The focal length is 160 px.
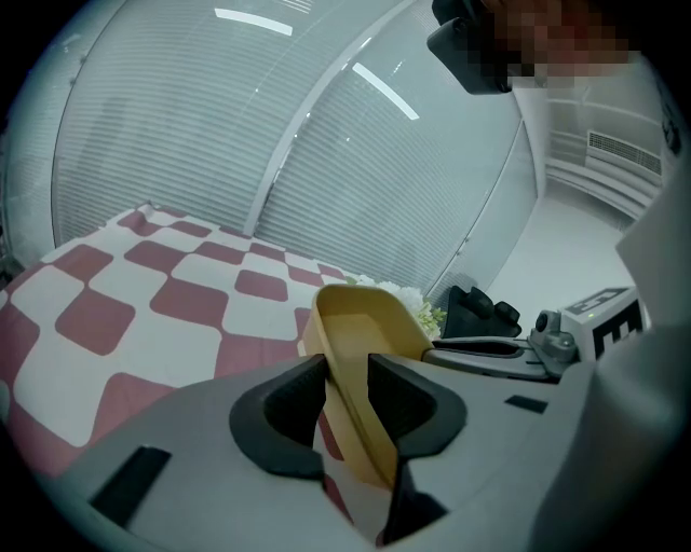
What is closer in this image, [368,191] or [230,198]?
[230,198]

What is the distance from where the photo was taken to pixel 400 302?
0.155m

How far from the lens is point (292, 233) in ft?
1.850

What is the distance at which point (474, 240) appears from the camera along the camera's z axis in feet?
3.177

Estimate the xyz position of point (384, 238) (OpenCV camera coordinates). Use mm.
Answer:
(165, -162, 714)

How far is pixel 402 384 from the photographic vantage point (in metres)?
0.070

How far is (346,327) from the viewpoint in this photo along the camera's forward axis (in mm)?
145

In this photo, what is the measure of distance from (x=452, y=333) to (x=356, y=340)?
1.074 m

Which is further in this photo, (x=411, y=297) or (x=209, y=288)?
(x=411, y=297)

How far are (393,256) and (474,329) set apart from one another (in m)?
0.884

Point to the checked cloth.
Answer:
(131,314)

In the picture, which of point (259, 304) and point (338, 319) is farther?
point (259, 304)

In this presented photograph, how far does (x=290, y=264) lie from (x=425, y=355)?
313 millimetres

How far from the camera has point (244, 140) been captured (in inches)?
13.95

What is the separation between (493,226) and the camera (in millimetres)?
987

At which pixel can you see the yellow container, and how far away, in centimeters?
(367, 318), 15.9 centimeters

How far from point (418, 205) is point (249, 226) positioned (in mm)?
691

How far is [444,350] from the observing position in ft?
0.411

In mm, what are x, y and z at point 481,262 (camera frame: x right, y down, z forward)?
(1125, -103, 1157)
